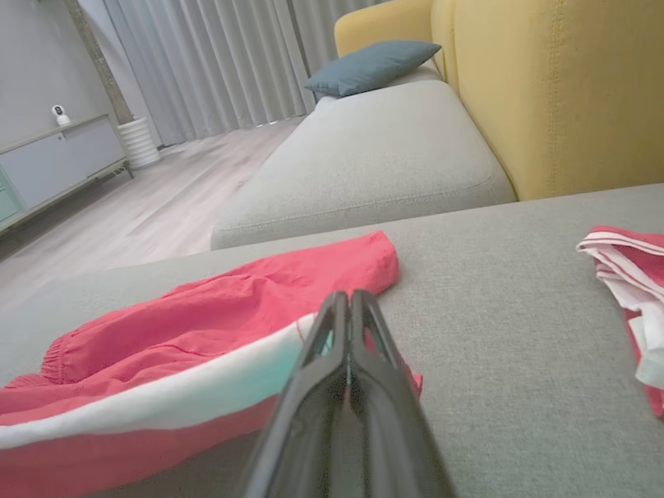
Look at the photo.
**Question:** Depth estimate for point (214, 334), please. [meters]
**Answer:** 0.33 meters

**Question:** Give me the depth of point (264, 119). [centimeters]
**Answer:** 394 centimeters

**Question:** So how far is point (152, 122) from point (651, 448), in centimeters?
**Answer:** 459 centimeters

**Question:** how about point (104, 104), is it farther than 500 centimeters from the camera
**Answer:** no

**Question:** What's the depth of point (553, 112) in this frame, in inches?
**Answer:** 21 inches

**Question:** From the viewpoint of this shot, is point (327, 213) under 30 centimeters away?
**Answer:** no

